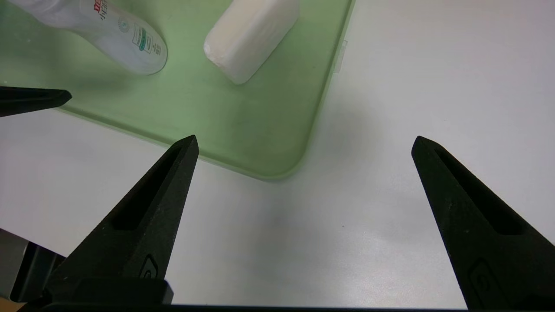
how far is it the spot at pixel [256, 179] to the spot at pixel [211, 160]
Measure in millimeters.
45 millimeters
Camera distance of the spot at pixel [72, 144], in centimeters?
29.4 centimeters
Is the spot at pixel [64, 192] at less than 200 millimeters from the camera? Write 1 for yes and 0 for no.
0
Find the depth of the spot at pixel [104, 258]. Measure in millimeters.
64 millimeters
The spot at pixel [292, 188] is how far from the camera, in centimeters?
25.2 centimeters
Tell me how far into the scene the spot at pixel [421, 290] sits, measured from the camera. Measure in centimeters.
22.8 centimeters
